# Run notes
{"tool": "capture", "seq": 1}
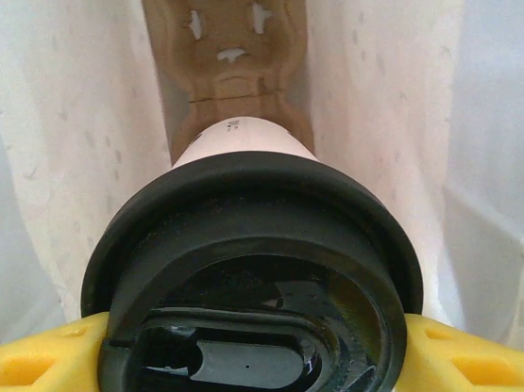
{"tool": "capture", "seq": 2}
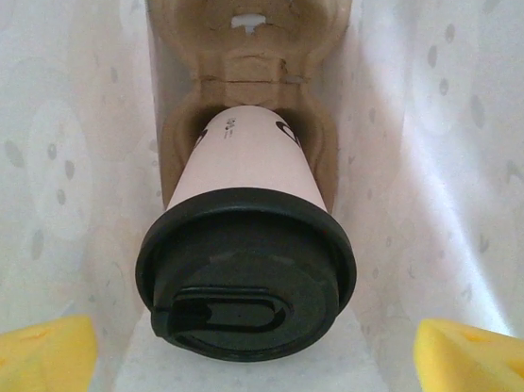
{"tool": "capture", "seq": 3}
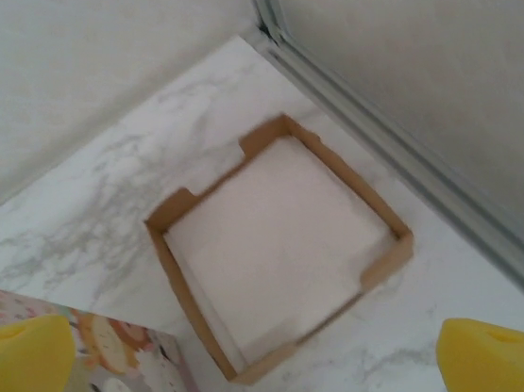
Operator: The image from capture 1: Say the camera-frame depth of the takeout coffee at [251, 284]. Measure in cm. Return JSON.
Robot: {"result_cm": 7}
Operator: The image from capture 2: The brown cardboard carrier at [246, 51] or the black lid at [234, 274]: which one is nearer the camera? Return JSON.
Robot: {"result": "black lid"}
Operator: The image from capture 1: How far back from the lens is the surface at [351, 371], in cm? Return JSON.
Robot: {"result_cm": 8}
